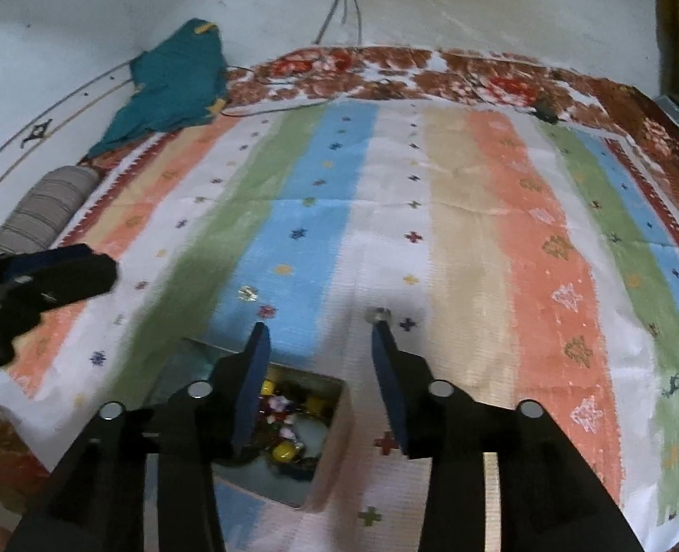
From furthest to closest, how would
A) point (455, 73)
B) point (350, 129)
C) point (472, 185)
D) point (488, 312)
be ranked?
point (455, 73) → point (350, 129) → point (472, 185) → point (488, 312)

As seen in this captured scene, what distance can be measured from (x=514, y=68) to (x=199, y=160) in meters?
0.919

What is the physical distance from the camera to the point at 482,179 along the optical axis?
414 mm

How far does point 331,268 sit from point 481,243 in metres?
0.178

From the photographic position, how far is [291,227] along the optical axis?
391 millimetres

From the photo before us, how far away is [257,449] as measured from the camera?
217 mm

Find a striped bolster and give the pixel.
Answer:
(41,212)

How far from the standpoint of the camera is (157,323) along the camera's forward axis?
302 mm

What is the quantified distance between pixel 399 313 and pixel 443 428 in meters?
0.226

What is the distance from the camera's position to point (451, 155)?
467 millimetres

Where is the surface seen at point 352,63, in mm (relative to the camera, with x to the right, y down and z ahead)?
(49, -656, 794)

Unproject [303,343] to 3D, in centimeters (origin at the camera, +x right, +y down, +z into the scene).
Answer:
(-3.3, 6.4, 28.5)

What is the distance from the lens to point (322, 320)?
0.299 m

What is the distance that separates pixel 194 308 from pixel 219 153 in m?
0.383

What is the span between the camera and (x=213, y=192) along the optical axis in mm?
465

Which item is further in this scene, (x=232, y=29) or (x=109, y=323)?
(x=232, y=29)

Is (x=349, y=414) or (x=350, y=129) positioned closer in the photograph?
(x=349, y=414)

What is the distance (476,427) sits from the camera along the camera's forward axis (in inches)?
2.59
